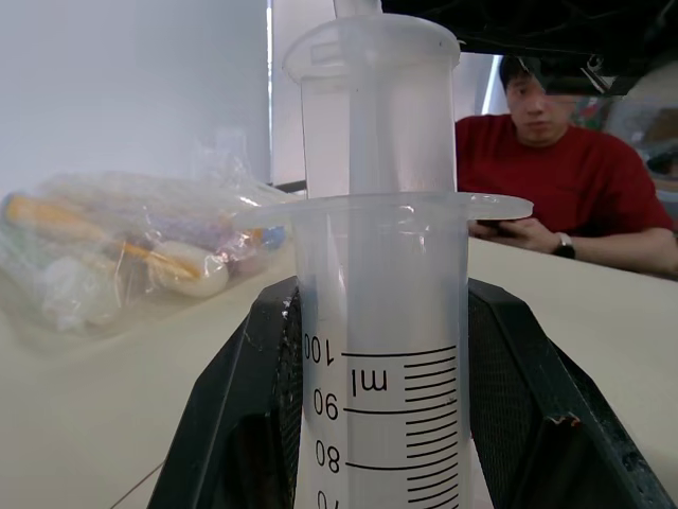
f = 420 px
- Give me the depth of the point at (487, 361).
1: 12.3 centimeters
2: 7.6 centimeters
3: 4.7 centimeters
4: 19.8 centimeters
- 2: 7.6 centimeters
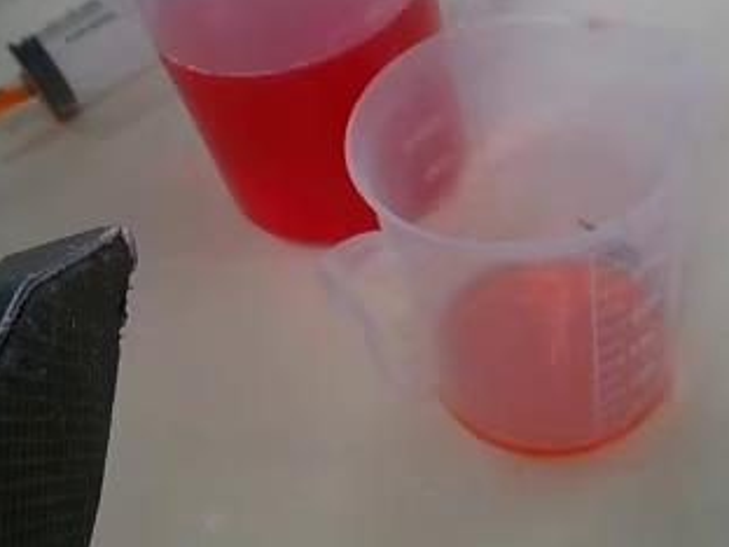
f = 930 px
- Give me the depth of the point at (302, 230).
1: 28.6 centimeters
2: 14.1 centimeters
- 1: 28.6 centimeters
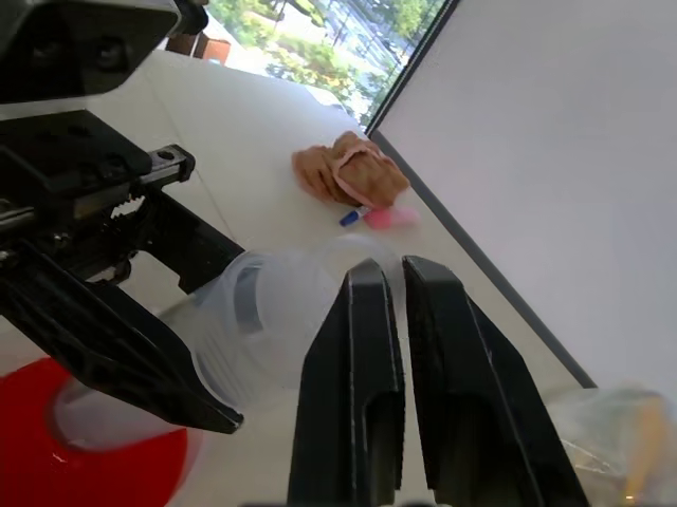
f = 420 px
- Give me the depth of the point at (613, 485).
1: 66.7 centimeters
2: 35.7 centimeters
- 2: 35.7 centimeters
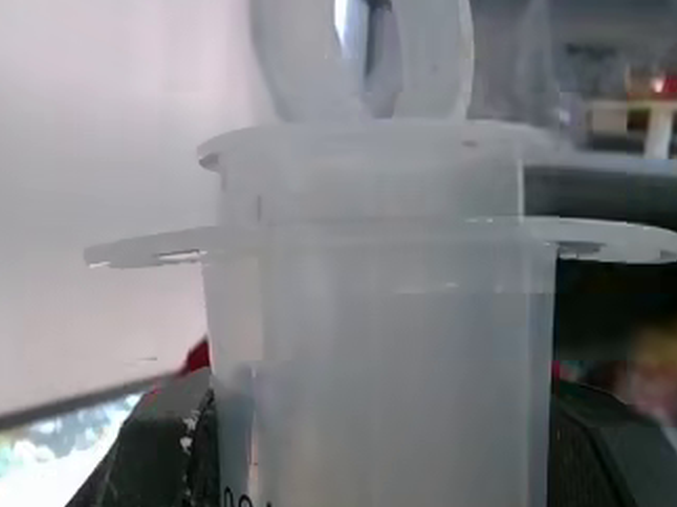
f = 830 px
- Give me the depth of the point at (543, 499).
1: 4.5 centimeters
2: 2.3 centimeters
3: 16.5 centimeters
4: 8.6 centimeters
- 4: 8.6 centimeters
